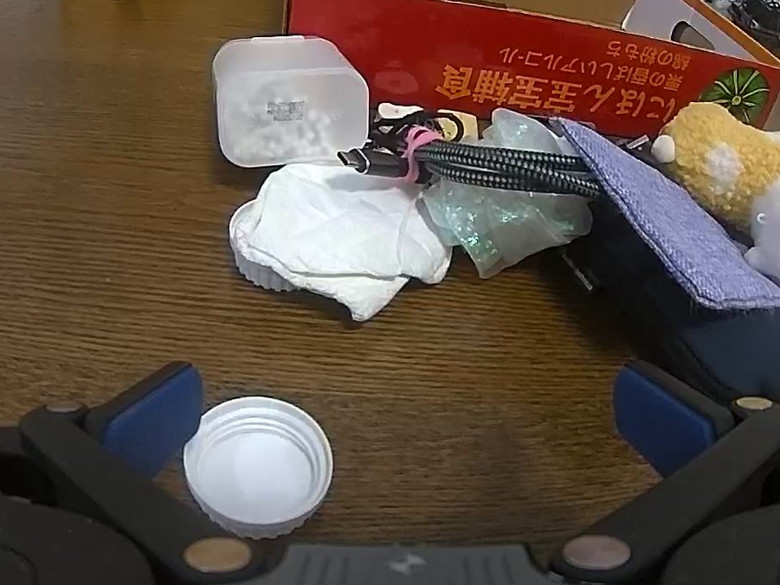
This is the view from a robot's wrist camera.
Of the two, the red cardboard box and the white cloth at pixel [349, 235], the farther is the red cardboard box.
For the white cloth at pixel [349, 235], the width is 7.7 centimeters.
